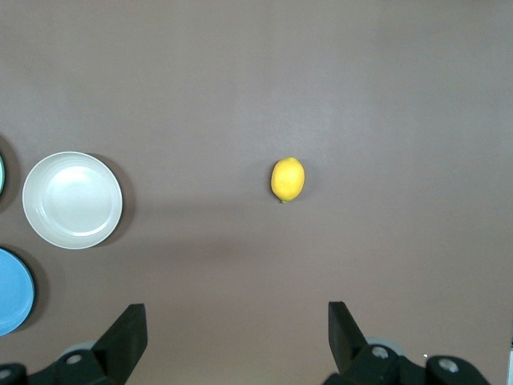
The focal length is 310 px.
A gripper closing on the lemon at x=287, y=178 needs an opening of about 6.3 cm.
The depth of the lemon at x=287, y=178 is 58.9 cm.
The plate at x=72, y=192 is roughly 19.6 cm across.
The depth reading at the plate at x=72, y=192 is 63.4 cm.
